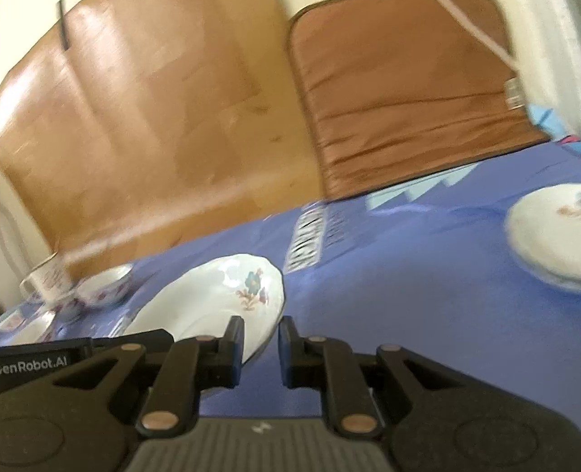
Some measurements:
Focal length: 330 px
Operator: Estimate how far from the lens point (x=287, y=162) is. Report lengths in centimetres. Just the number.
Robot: 55.9
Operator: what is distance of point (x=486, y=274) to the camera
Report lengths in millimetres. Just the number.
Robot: 203
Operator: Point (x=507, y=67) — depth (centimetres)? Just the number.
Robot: 42.4
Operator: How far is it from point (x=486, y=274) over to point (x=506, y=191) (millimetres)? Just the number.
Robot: 137
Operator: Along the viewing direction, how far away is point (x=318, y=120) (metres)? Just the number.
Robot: 0.512
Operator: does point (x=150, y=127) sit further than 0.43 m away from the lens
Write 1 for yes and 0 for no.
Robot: 1
